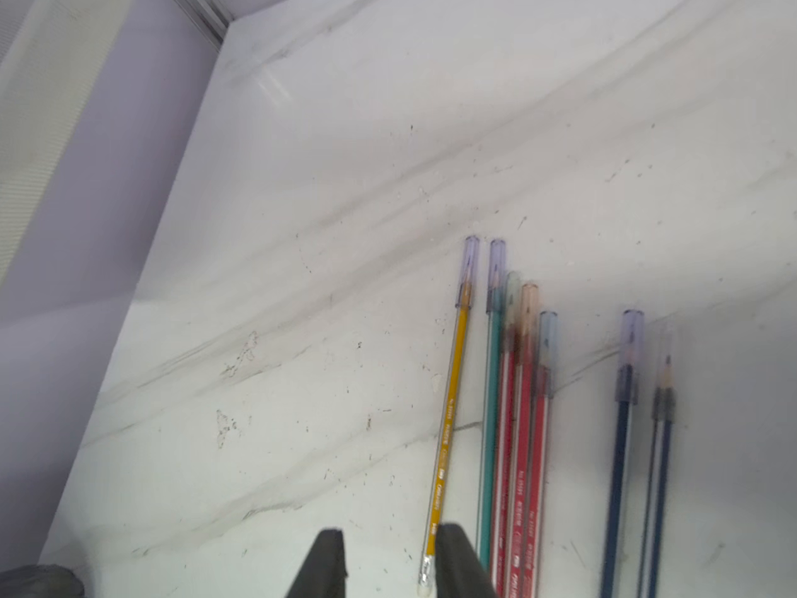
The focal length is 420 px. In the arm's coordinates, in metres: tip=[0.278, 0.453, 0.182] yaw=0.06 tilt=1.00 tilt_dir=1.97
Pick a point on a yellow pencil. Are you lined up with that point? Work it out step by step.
Yellow pencil: pixel (475, 241)
Going straight down, the gripper lands at: (525, 539)
Error right in the picture ~ -0.011 m
Error up in the picture ~ 0.170 m
Picture right, in the arm's axes = (cos(yaw), sin(yaw)) = (cos(0.06), sin(0.06)) = (0.998, 0.060)
Picture up, in the arm's axes = (-sin(yaw), cos(yaw)) = (-0.060, 0.998)
Move = error right * picture right + error up * picture up = -0.011 * (0.998, 0.060) + 0.170 * (-0.060, 0.998) = (-0.021, 0.169) m
Target = tip + move = (0.278, 0.453) + (-0.021, 0.169) = (0.257, 0.622) m
Length of the move = sqrt((-0.021)**2 + 0.169**2) = 0.170 m
Lined up (within 0.02 m)? 0.170 >= 0.02, so no
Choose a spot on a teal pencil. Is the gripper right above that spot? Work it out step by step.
Teal pencil: pixel (495, 288)
Going straight down, the gripper lands at: (525, 539)
Error right in the picture ~ 0.000 m
Error up in the picture ~ 0.133 m
Picture right, in the arm's axes = (cos(yaw), sin(yaw)) = (cos(0.06), sin(0.06)) = (0.998, 0.060)
Picture up, in the arm's axes = (-sin(yaw), cos(yaw)) = (-0.060, 0.998)
Move = error right * picture right + error up * picture up = 0.000 * (0.998, 0.060) + 0.133 * (-0.060, 0.998) = (-0.008, 0.133) m
Target = tip + move = (0.278, 0.453) + (-0.008, 0.133) = (0.270, 0.586) m
Length of the move = sqrt((-0.008)**2 + 0.133**2) = 0.133 m
Lined up (within 0.02 m)? 0.133 >= 0.02, so no
